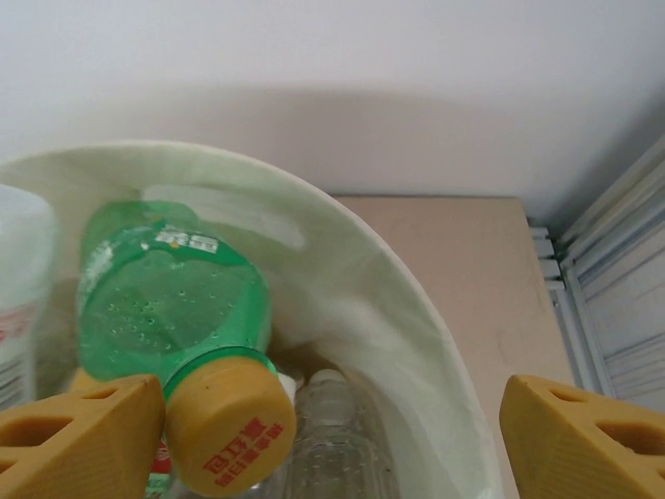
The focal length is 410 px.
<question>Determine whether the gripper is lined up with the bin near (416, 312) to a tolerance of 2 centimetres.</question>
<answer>No.</answer>
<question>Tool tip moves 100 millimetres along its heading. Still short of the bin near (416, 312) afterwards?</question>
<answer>No.</answer>
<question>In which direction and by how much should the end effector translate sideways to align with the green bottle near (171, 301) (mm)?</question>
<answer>Left by 52 millimetres.</answer>
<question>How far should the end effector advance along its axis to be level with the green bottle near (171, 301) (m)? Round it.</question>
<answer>0.04 metres.</answer>
